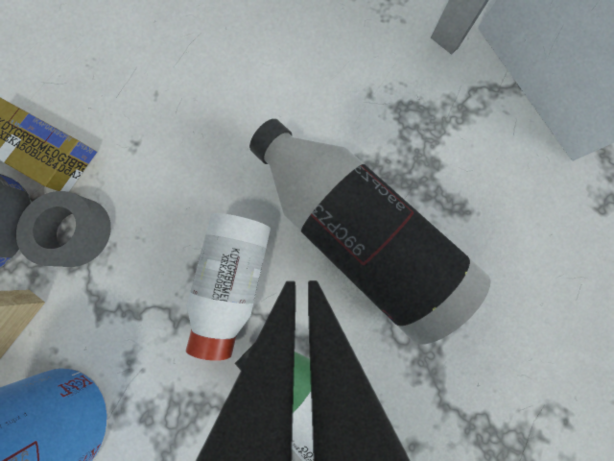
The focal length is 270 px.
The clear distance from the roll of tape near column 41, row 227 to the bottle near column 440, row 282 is 5.1 inches.
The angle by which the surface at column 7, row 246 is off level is 90 deg.
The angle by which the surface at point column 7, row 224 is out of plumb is 0 deg.
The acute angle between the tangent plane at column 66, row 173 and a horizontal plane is 90 deg.
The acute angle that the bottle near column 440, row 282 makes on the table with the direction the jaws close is 45 deg.
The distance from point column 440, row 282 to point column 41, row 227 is 11.2 inches.
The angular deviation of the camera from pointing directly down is 10 deg.
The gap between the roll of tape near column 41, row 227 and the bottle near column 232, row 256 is 3.4 inches.
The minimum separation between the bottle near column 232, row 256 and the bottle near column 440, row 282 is 0.5 inches.
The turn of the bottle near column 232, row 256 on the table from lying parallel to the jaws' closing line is 78 deg.
